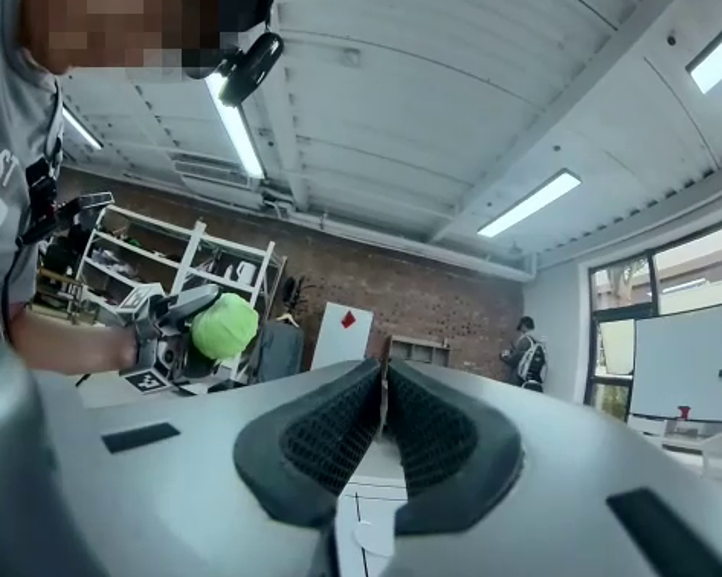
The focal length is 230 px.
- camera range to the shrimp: Not in this picture.
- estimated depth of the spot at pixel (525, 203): 5.0 feet.
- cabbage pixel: (223, 327)
